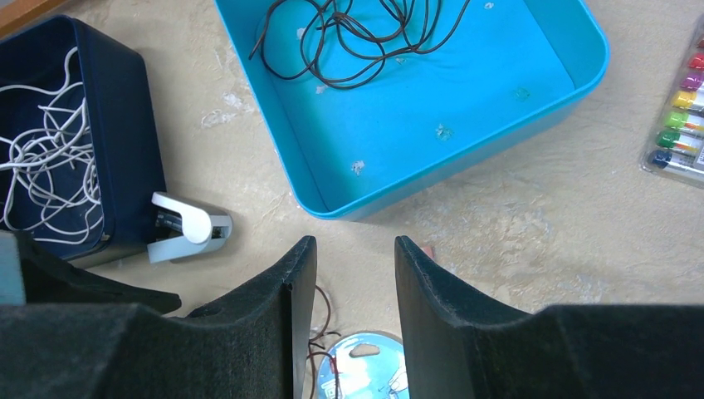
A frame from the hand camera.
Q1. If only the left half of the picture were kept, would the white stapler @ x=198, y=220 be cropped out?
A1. No.

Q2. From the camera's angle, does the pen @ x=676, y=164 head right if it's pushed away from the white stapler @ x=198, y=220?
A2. Yes.

